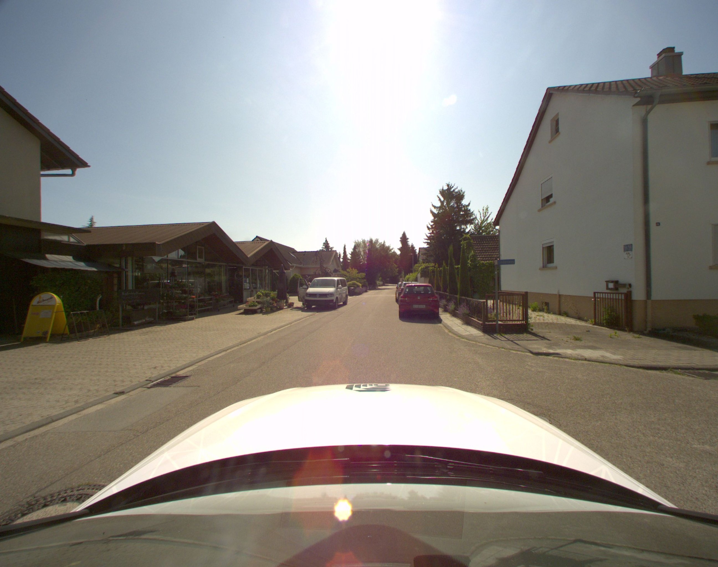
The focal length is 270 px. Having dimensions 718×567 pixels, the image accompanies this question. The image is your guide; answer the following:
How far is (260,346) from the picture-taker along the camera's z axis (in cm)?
708

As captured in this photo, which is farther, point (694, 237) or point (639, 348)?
point (694, 237)

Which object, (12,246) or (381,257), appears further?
(381,257)

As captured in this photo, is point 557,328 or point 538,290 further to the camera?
point 538,290

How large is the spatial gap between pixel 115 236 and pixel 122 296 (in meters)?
5.23

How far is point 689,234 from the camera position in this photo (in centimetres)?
742

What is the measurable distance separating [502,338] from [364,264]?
50.8 metres

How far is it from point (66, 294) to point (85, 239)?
5.25m

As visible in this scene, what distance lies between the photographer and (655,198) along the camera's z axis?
751cm

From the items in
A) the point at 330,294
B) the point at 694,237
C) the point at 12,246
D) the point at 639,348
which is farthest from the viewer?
the point at 330,294

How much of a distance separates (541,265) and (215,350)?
13369 mm

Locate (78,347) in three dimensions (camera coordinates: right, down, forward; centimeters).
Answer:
(-758, 173, 714)

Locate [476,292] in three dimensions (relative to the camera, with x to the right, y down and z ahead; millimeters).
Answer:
(9276, 869, 22115)

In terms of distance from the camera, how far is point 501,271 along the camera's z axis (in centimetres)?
1697

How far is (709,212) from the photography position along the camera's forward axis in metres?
7.35

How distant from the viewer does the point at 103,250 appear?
1076cm

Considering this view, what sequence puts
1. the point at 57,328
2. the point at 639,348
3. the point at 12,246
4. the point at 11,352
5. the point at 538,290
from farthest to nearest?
the point at 538,290, the point at 12,246, the point at 57,328, the point at 11,352, the point at 639,348

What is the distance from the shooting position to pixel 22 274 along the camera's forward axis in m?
9.09

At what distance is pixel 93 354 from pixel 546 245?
52.7 ft

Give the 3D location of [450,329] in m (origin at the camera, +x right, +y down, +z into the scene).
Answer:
(2.84, 1.55, 8.78)

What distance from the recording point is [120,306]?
10.6 meters

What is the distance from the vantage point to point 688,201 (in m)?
7.42

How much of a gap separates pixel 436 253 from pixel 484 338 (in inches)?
1688
